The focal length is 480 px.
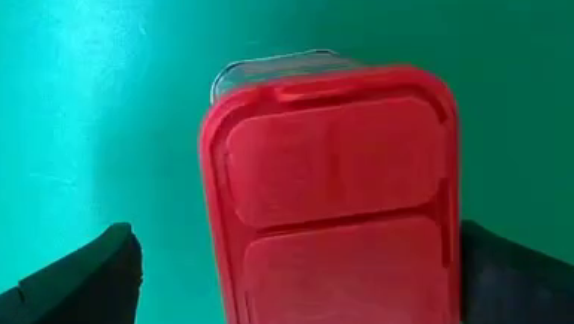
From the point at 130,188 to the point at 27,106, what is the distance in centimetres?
4.5

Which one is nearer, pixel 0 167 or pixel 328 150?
pixel 328 150

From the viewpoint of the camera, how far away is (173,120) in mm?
169

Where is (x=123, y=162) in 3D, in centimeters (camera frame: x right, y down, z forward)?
(-5.9, 0.0, 17.0)

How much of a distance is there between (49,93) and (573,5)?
189 millimetres

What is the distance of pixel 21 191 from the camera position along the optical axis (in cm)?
16.7

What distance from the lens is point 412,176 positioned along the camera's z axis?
0.094 metres

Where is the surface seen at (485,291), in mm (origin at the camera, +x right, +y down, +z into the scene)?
(37, 24, 93)

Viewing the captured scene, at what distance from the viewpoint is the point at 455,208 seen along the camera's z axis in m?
0.098

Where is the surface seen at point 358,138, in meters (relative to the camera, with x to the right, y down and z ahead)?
(0.013, -0.004, 0.090)

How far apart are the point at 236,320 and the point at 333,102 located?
0.049 meters

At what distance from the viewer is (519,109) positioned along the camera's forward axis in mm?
191

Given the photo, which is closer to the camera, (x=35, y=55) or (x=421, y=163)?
(x=421, y=163)

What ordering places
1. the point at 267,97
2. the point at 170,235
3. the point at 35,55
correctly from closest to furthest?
1. the point at 267,97
2. the point at 35,55
3. the point at 170,235

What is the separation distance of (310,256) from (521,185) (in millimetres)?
137

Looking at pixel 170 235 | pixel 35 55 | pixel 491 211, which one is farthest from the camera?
pixel 491 211

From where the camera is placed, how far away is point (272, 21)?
16.6 cm

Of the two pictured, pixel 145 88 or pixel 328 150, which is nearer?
pixel 328 150

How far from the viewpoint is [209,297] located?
19.0 centimetres

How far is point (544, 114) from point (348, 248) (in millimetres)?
135

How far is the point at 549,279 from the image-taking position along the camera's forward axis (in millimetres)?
79

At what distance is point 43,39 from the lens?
0.155 metres

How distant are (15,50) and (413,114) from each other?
0.439 feet
